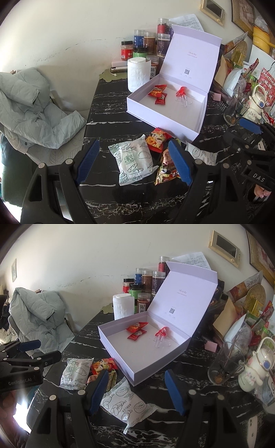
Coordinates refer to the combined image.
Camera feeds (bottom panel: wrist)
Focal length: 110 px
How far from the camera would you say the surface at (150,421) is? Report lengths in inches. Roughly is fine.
7 in.
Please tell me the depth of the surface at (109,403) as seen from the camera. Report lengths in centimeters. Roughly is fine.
17 cm.
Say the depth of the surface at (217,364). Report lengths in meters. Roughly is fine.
0.21 m.
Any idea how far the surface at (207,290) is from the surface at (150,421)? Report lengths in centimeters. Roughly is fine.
42 cm.
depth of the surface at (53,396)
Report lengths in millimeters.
58 mm.
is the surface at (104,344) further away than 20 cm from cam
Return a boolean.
True
